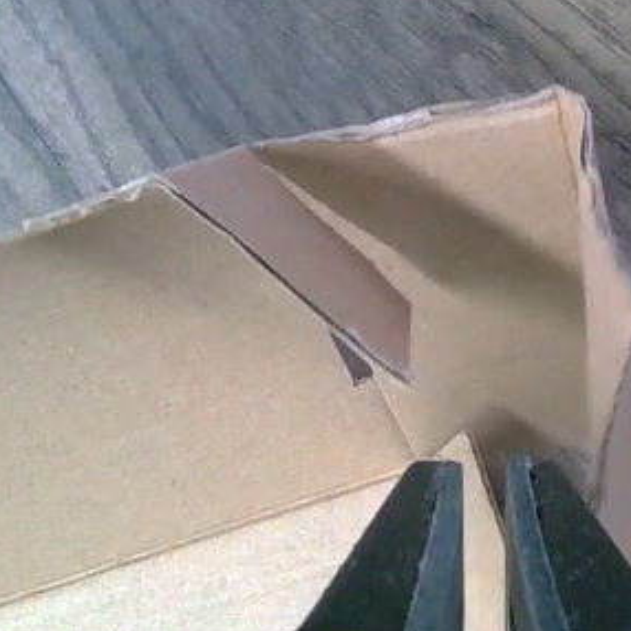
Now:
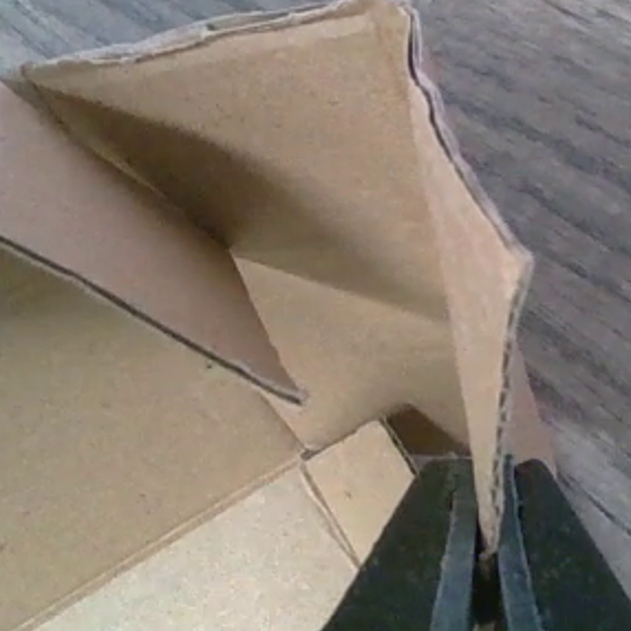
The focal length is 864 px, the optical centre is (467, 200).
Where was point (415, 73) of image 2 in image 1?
moved
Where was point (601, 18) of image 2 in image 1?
out of view
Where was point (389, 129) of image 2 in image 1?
moved
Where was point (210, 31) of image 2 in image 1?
moved
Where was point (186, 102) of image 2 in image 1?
moved
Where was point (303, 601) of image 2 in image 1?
out of view
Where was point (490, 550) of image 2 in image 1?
on the gripper
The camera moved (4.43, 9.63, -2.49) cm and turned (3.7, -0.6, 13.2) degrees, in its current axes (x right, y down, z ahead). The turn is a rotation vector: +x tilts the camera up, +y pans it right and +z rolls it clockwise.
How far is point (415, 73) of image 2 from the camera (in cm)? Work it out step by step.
Match in image 1: it moved, so can't triangulate
Estimated depth ~ 9.4 cm
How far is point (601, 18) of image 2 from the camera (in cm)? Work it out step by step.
Match in image 1: out of view, so can't triangulate
Estimated depth ~ 21.1 cm
